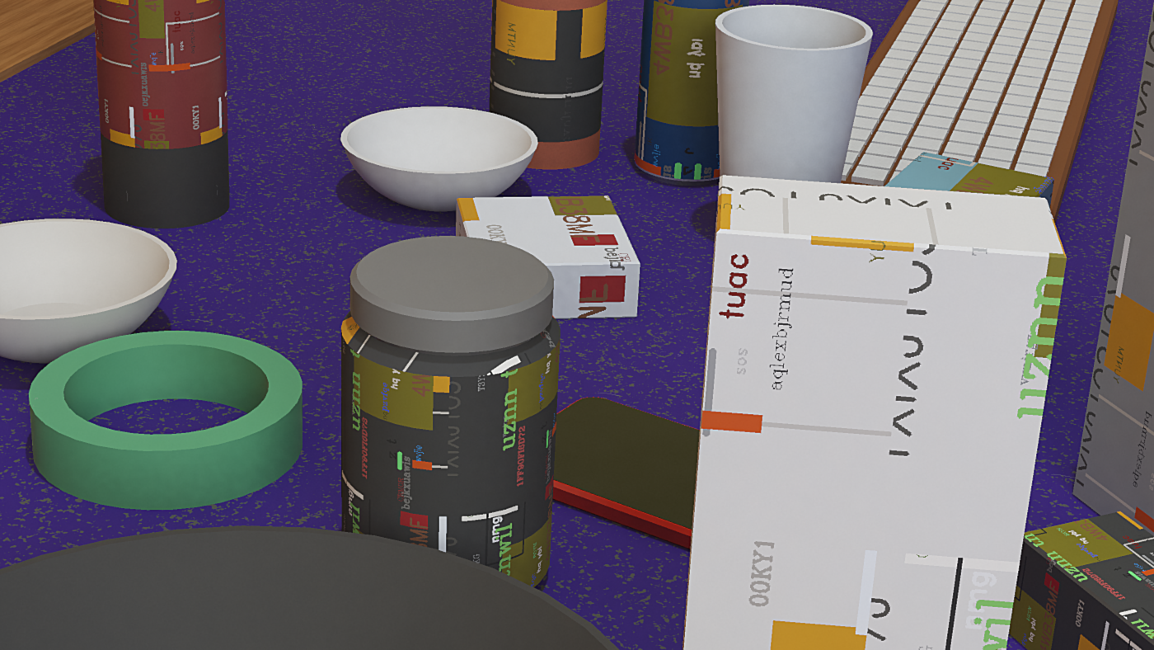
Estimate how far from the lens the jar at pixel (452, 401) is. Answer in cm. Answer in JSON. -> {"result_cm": 65.7}
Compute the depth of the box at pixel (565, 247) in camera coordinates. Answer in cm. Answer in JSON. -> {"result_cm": 92.4}
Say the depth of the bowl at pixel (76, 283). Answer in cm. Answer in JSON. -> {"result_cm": 90.6}
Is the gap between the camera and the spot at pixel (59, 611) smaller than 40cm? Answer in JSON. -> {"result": false}
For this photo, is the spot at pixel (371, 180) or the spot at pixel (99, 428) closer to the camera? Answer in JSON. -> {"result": "spot at pixel (99, 428)"}
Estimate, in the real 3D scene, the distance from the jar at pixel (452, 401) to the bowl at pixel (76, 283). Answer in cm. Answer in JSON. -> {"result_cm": 30.8}
